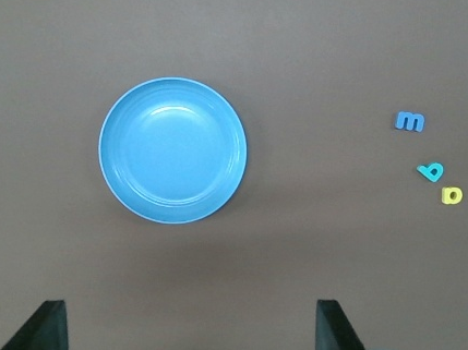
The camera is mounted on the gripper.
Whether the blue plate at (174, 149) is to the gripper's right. no
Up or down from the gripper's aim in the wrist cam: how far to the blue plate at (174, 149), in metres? up 0.025m
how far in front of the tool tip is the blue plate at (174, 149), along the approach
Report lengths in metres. roughly 0.424m
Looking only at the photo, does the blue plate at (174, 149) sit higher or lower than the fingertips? higher
